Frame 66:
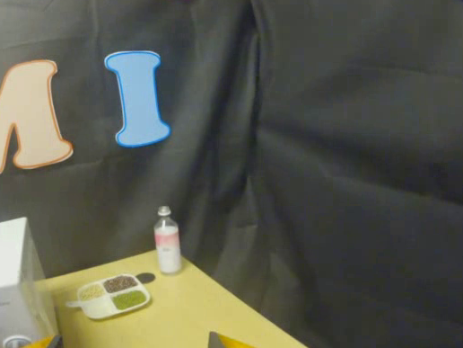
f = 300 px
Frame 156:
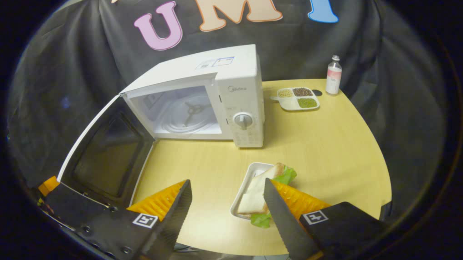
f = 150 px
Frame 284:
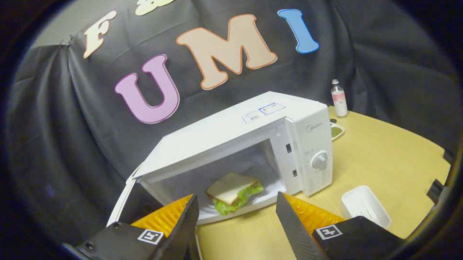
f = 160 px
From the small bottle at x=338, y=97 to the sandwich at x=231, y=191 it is 58.2 cm.
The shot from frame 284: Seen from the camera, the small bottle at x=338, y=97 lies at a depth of 51.3 cm.
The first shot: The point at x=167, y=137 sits 76.0 cm from the camera.
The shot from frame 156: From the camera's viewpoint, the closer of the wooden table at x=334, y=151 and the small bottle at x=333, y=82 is the wooden table.
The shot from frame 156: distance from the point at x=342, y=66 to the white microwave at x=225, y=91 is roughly 64.5 cm
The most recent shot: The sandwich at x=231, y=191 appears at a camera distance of 35.6 cm.
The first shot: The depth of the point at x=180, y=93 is 76.8 cm.
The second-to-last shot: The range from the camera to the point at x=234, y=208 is 28.2 cm.
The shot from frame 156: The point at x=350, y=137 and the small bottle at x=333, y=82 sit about 25.4 cm from each other.
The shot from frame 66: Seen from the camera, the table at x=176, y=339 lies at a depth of 43.1 cm.
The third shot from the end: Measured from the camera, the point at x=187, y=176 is 79.5 cm away.
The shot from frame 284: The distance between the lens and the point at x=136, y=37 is 46.1 cm.
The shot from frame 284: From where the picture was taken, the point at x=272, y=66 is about 58.4 cm away.
